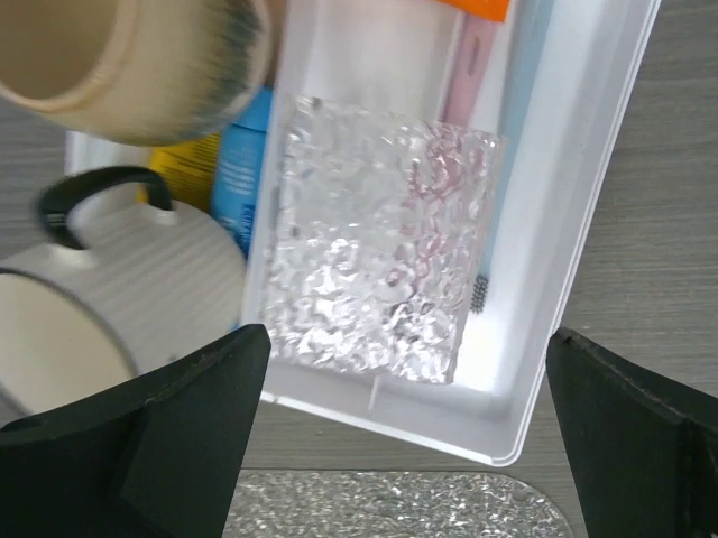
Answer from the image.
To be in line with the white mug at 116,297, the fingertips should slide 0.113 meters to the left.
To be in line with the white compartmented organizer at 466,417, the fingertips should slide 0.035 meters to the right.
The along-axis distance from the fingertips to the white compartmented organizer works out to 0.038 meters.
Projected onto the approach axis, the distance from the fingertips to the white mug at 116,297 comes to 0.033 meters.
